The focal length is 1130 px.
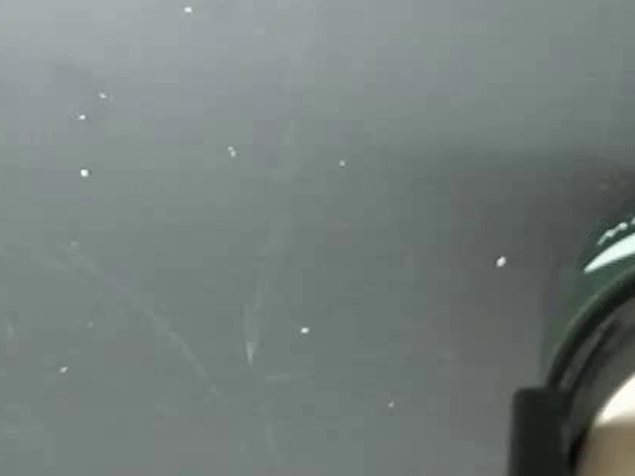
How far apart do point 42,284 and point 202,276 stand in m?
0.044

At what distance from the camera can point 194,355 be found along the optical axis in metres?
0.338

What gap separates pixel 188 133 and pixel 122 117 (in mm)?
17

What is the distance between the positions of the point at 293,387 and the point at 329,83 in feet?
0.293

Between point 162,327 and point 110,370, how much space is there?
0.021 meters

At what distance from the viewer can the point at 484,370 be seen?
0.329 meters

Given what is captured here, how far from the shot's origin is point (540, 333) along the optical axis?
12.74 inches

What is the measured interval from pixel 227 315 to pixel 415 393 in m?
0.058

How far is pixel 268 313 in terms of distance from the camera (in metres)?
0.332

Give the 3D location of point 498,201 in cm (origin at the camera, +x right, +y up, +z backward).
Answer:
(5.0, 1.1, -31.4)

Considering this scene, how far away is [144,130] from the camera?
0.321 metres

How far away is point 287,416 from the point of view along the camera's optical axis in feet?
1.119

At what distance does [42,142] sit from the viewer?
32.5cm

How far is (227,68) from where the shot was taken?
0.313m

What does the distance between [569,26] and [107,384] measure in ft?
0.546

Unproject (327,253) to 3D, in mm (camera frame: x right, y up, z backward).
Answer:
(3, -5, -324)

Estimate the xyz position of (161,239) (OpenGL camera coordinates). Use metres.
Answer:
(-0.042, -0.001, -0.329)

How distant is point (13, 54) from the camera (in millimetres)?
319
